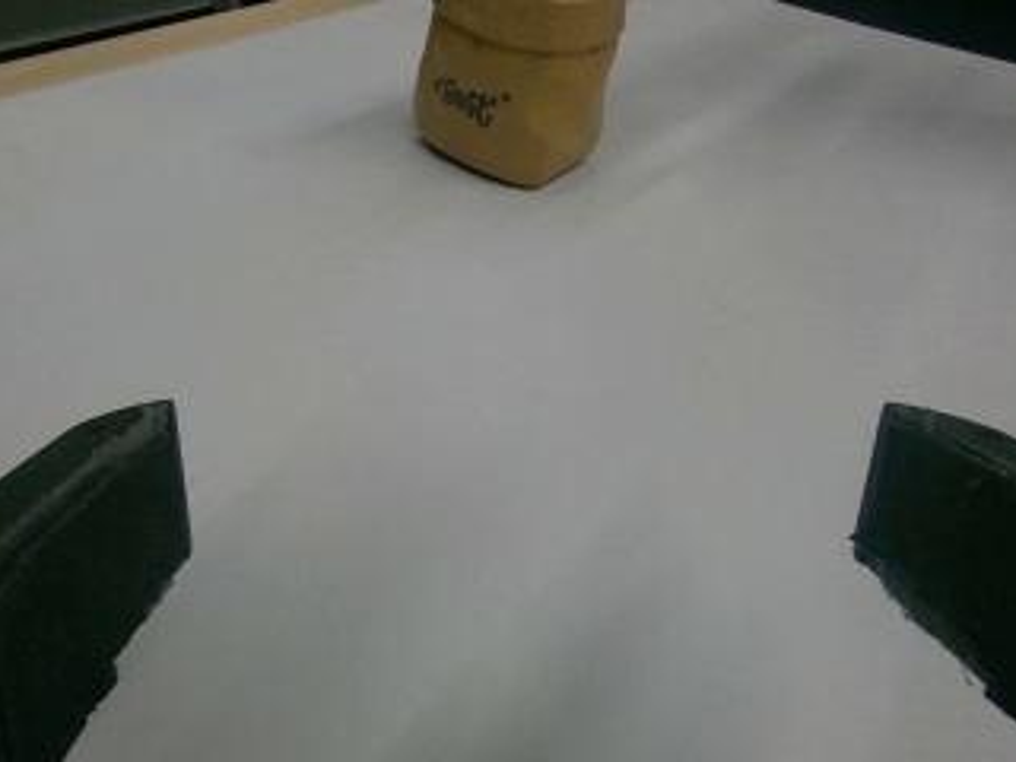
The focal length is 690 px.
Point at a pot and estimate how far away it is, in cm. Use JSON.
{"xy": [519, 87], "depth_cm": 27.2}
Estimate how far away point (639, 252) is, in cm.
27.7
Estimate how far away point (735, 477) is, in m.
0.198
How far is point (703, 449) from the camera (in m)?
0.205
